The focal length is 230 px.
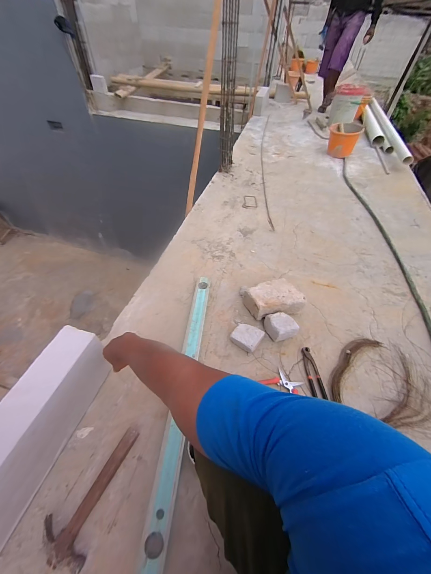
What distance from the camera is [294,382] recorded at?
79.3cm

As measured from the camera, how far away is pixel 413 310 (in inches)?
39.96

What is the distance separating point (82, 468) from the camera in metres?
0.612

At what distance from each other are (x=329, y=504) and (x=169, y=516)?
1.897 feet

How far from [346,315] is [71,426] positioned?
3.480 feet

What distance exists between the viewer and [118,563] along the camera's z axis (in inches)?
20.39

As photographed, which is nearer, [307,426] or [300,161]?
[307,426]

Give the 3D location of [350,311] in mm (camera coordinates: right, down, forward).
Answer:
(588, 107, 1017)

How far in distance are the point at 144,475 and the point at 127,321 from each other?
1.630ft

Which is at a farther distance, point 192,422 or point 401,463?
point 192,422

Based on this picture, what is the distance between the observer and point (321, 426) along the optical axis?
19.7 centimetres

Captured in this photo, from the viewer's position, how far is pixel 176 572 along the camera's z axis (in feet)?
1.674

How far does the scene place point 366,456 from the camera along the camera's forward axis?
0.165 m

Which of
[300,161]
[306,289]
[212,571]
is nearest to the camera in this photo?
[212,571]

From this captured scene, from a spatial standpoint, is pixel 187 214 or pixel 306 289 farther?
pixel 187 214

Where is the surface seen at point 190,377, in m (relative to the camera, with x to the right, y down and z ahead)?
(-0.036, 0.133, 0.340)

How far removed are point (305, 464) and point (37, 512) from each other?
2.424 feet

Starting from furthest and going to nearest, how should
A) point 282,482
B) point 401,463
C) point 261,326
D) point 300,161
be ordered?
point 300,161
point 261,326
point 282,482
point 401,463

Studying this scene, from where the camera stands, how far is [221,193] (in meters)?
1.661

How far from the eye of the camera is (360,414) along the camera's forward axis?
0.204m

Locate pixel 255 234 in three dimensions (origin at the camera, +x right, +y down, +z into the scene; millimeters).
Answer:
(237, -308, 1365)

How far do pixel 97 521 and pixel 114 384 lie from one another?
31.8 cm

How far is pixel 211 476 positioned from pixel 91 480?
0.493 m
